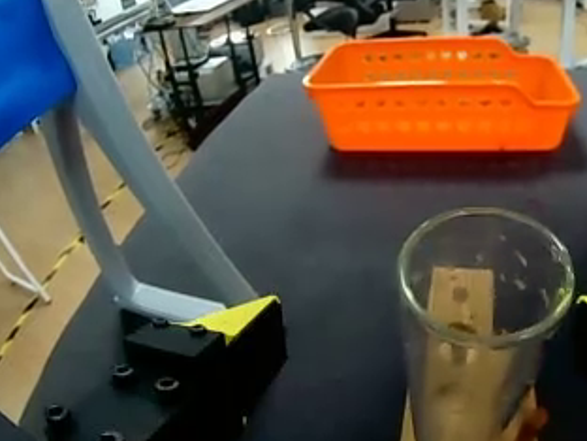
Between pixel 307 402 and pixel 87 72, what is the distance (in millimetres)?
228

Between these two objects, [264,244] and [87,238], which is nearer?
[87,238]

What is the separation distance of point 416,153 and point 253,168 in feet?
0.627

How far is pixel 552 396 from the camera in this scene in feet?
0.629

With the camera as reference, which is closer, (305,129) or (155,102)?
(305,129)

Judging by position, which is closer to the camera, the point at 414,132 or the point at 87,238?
the point at 87,238

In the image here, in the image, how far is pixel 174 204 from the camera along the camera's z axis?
0.726 ft

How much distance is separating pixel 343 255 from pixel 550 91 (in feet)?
1.091

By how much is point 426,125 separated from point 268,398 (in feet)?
0.986

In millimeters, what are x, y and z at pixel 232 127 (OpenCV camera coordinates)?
(-93, -129, 568)

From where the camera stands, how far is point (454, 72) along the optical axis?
461mm

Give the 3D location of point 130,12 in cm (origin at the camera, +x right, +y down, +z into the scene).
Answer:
(-151.3, -160.4, 287.2)

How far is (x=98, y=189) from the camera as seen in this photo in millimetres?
2196

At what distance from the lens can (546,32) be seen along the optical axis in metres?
2.615

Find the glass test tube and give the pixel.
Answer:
[482, 310]

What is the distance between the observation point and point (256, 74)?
8.329 ft

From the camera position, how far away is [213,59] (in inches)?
101.20

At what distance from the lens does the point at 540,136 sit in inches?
13.77
